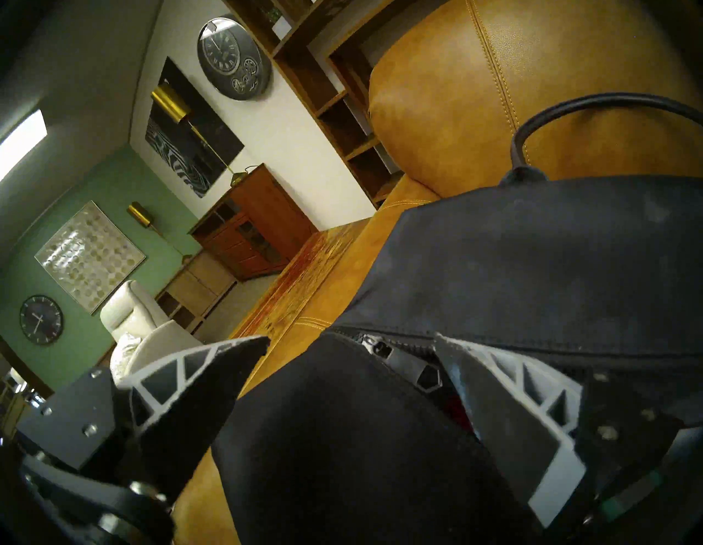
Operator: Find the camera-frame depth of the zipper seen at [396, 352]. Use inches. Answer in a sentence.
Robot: The z-distance from the camera to the zipper seen at [396, 352] is 5.3 inches.
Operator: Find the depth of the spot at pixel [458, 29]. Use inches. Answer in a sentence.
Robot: The z-distance from the camera to the spot at pixel [458, 29] is 12.9 inches.
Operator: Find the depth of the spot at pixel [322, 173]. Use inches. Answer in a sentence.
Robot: The z-distance from the camera to the spot at pixel [322, 173] is 82.5 inches.
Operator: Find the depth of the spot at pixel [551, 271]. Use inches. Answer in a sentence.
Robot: The z-distance from the camera to the spot at pixel [551, 271] is 3.8 inches.
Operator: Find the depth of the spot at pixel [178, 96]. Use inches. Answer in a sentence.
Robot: The z-distance from the camera to the spot at pixel [178, 96] is 76.4 inches.
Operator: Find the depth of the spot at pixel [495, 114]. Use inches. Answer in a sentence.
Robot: The z-distance from the camera to the spot at pixel [495, 114] is 12.9 inches.
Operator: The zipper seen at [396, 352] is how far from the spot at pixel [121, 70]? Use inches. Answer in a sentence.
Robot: In the real scene, the spot at pixel [121, 70] and the zipper seen at [396, 352] are separated by 132.0 inches, point to point.
